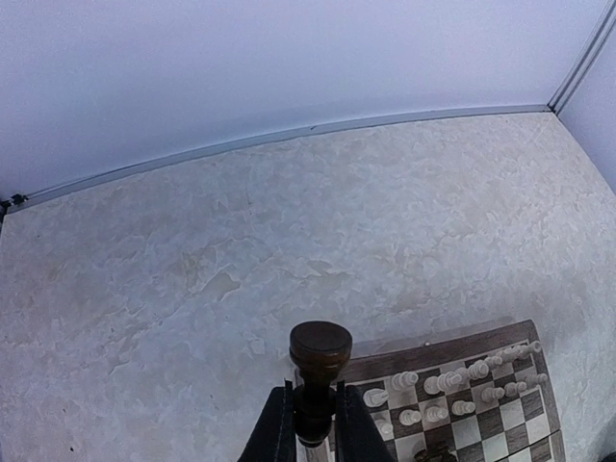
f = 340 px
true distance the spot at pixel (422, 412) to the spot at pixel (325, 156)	346mm
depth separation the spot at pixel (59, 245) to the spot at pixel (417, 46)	81mm
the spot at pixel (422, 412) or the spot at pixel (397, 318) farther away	The spot at pixel (397, 318)
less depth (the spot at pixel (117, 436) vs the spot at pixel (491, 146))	The spot at pixel (117, 436)
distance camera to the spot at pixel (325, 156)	470mm
